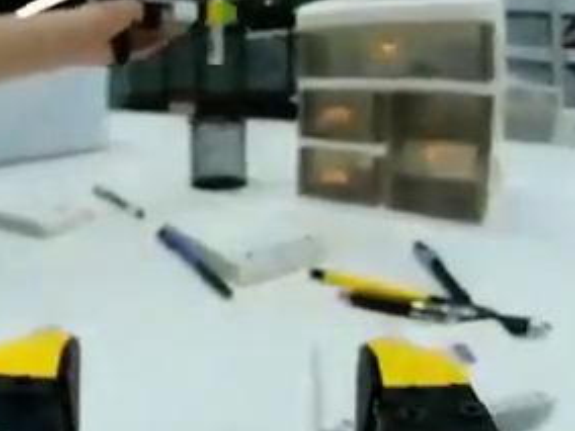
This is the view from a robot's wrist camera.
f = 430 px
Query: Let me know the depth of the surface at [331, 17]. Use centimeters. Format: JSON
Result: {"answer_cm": 43.2}
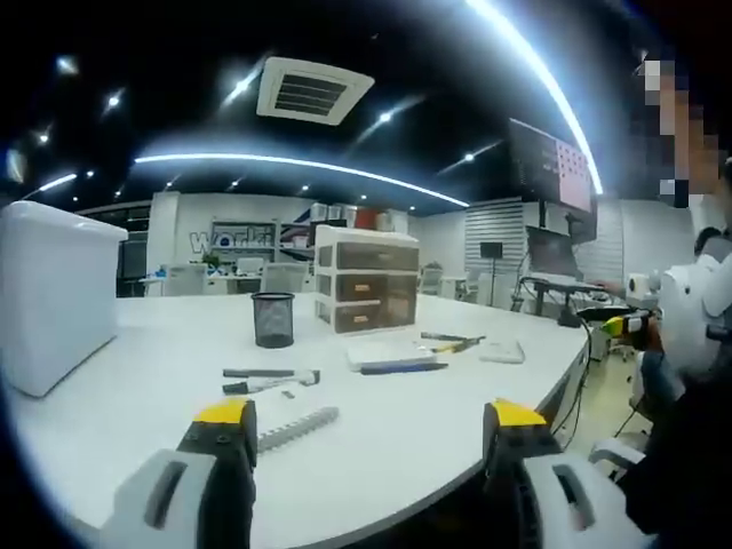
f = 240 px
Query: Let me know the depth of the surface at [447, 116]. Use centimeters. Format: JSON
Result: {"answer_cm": 227.5}
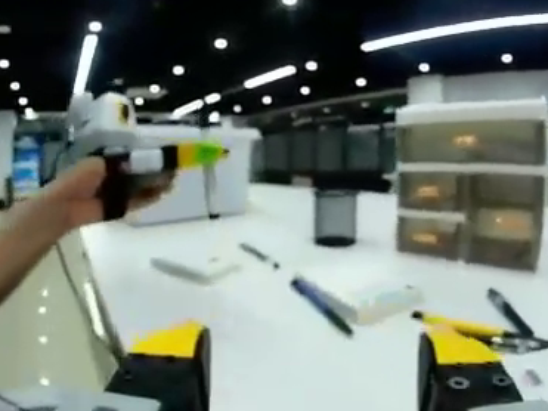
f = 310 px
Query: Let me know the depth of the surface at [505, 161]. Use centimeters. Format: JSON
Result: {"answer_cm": 31.1}
